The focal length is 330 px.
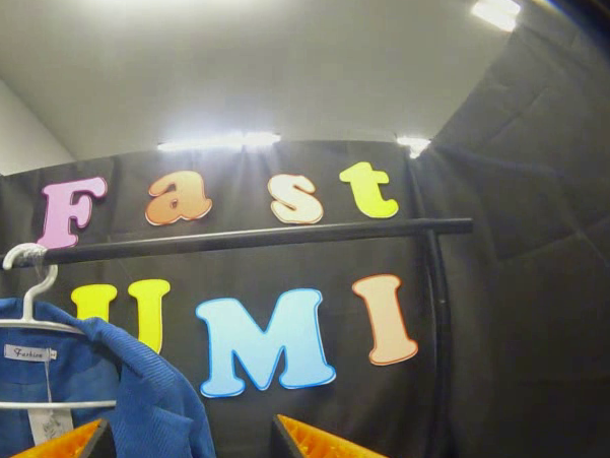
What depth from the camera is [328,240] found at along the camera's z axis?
0.951 ft

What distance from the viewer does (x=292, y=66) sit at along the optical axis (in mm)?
2155

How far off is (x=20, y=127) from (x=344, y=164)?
245.4cm

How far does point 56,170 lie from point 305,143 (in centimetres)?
98.4

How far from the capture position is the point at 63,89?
1764mm

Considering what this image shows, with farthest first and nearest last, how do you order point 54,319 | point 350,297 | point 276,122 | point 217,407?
point 276,122, point 350,297, point 217,407, point 54,319

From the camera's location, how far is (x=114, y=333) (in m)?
0.251

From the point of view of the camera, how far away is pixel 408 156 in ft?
4.043

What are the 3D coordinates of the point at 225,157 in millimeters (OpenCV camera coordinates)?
(-271, -297, 1140)

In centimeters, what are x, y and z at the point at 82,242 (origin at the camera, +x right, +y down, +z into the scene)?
(-69.1, 3.0, 85.3)

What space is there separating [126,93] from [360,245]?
84.44 inches

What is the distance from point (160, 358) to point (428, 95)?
2.988 meters

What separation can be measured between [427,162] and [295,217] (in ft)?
1.829

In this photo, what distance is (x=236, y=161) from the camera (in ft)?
3.734

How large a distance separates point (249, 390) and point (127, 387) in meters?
0.560

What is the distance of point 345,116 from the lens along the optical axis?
2.720 meters

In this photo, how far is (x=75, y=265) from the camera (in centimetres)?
80.5

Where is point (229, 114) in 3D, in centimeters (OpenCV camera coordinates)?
(-53.7, -107.4, 247.8)

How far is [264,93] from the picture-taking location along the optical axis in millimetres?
2361

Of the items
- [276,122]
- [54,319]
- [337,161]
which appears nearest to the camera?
[54,319]

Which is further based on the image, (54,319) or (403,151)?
(403,151)

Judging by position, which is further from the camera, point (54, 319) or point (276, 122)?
point (276, 122)

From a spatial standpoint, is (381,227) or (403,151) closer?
(381,227)
